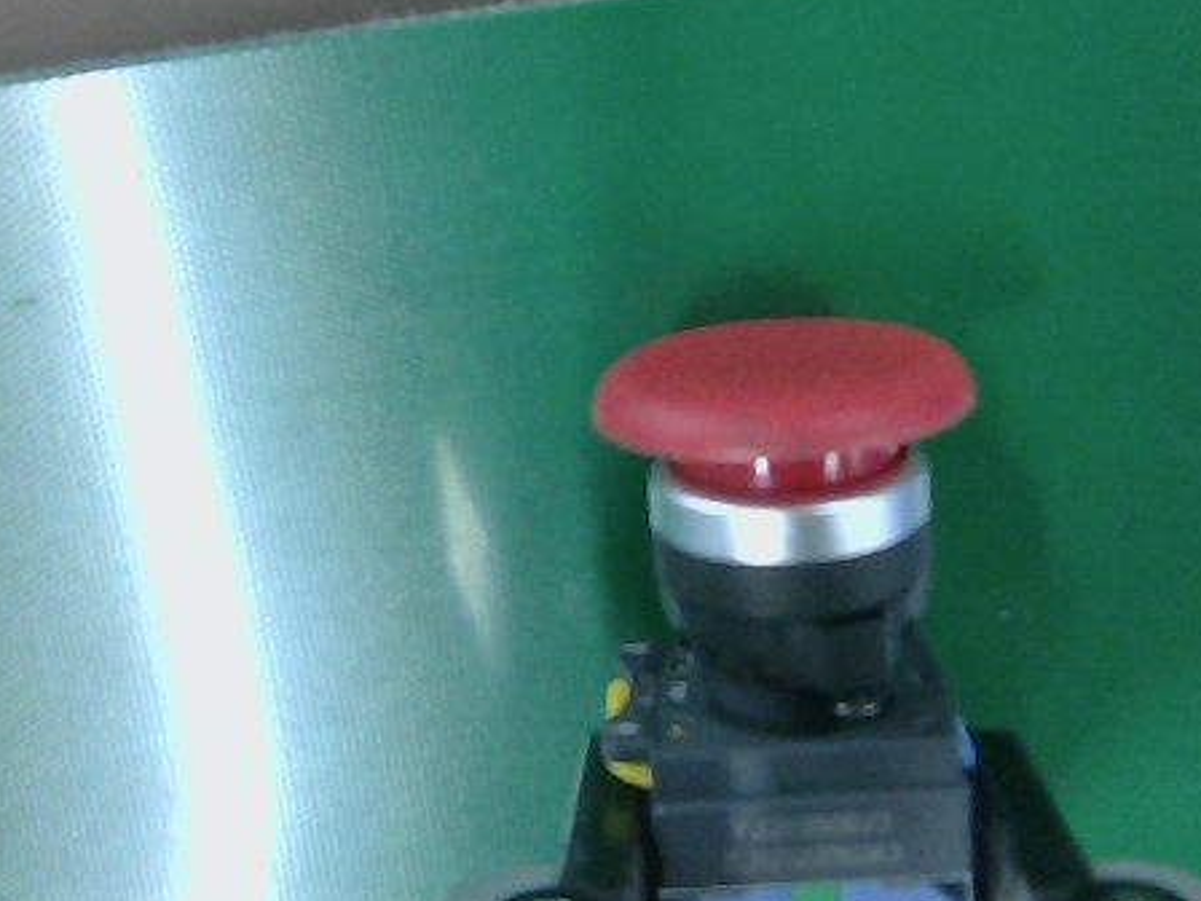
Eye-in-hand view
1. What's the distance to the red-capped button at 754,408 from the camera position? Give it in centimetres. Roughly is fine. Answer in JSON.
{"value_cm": 13}
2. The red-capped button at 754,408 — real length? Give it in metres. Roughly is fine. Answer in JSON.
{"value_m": 0.04}
